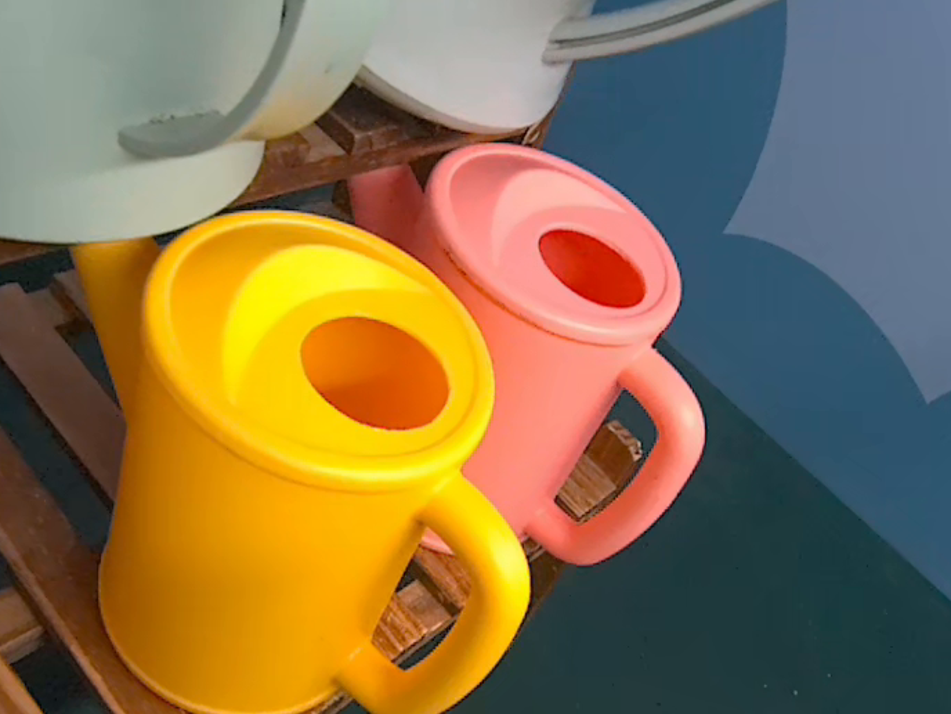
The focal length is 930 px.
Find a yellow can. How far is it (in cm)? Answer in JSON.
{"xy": [299, 357], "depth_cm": 22.6}
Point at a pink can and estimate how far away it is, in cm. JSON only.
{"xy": [548, 212], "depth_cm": 31.0}
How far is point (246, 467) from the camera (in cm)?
21.3
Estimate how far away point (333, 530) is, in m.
0.228
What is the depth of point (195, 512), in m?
0.228
